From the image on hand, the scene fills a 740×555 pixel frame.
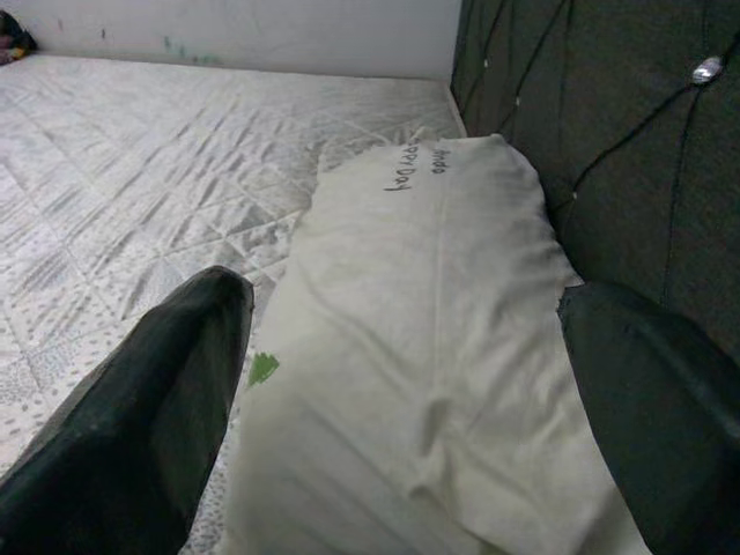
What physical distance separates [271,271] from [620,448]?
627mm

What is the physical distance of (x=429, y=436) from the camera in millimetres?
312

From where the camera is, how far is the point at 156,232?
73.4 cm

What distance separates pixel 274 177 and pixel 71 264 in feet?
1.23

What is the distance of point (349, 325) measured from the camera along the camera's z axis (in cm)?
38.9

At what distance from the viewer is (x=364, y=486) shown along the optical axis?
314mm

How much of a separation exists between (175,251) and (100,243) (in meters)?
0.12

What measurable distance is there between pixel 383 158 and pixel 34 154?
0.73 metres

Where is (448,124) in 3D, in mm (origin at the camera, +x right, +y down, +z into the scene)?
(189, -362, 1143)

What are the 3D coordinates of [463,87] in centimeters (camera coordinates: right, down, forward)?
(23.2, -46.5, 117.4)

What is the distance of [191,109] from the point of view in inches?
45.08

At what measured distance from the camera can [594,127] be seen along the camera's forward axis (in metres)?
0.47

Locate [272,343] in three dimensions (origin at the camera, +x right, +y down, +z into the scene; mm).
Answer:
(-89, 64, 432)

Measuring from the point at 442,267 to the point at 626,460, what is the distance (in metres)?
0.34

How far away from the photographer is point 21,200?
78.4 centimetres

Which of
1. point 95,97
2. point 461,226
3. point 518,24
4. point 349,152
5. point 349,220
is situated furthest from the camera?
point 95,97

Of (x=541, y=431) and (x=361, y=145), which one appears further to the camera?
(x=361, y=145)

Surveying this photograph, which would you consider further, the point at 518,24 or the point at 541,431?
the point at 518,24

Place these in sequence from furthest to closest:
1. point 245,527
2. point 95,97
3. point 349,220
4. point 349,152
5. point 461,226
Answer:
point 95,97 > point 349,152 > point 349,220 > point 461,226 > point 245,527

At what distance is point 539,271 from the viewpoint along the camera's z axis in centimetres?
42.9

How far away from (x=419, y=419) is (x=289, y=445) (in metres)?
0.10

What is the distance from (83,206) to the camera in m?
0.78

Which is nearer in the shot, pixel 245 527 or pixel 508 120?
pixel 245 527
